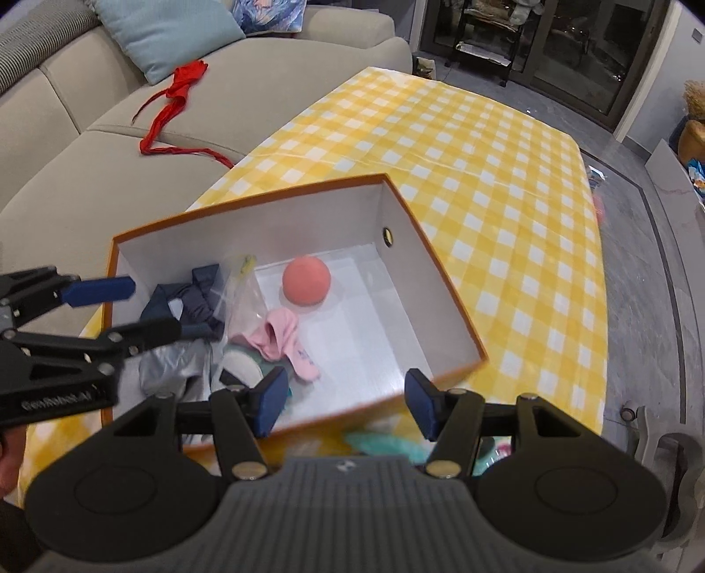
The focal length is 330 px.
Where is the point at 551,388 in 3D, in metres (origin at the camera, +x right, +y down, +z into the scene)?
(0.246, 0.109, 0.334)

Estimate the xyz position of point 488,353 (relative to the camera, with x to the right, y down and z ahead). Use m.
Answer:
(0.163, 0.064, 0.354)

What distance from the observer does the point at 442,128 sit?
0.587 meters

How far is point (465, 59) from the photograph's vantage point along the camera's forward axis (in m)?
1.750

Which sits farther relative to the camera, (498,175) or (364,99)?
(364,99)

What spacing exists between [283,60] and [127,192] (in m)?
0.599

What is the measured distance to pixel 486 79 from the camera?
5.815 ft

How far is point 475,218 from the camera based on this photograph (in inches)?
18.08

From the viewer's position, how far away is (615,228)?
3.622ft

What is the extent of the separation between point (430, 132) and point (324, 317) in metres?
0.445

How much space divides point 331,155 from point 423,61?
1005mm

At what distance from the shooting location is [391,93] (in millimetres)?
653

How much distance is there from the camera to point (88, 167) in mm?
494

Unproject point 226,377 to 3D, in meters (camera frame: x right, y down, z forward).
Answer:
(-0.113, 0.074, 0.287)

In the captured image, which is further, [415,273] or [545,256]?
[545,256]

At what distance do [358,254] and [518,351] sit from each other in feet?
0.762

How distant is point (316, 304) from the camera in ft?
1.216

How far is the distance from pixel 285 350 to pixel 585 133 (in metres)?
2.390

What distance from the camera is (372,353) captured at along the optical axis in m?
0.345

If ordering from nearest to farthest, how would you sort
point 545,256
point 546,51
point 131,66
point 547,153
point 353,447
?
point 353,447
point 545,256
point 547,153
point 131,66
point 546,51

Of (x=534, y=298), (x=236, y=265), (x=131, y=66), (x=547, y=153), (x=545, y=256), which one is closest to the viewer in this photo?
(x=236, y=265)

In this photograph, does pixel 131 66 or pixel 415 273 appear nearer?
pixel 415 273

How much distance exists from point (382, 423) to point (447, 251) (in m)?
0.240
